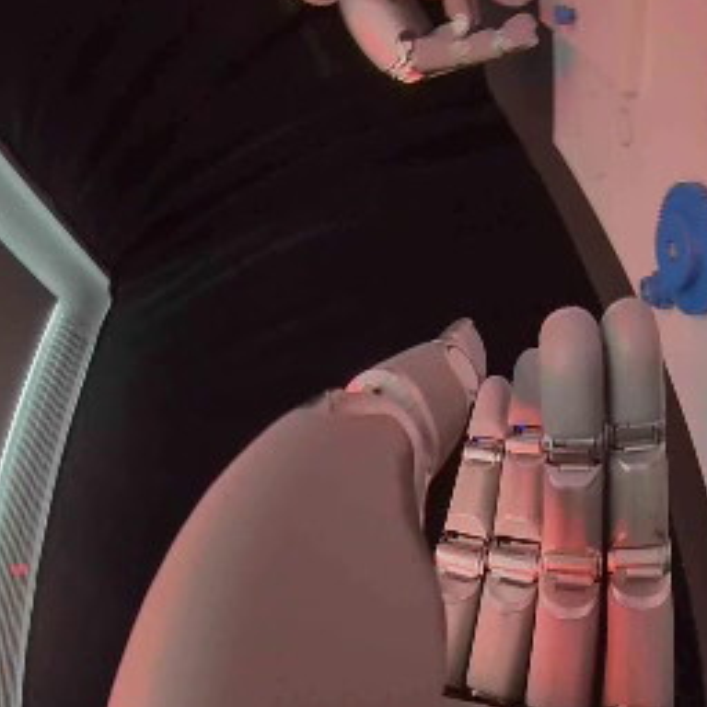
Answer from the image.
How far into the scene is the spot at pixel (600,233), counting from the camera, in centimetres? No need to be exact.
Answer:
About 29 cm from the camera.
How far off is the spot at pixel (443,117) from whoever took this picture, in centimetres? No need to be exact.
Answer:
Its depth is about 109 cm.
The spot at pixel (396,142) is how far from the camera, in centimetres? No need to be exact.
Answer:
That's 111 cm.
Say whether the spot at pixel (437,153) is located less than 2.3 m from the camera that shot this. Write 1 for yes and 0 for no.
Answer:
1
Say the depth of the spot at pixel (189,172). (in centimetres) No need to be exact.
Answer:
Roughly 137 cm from the viewpoint.
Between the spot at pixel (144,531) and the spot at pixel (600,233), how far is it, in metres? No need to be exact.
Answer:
About 1.05 m apart.
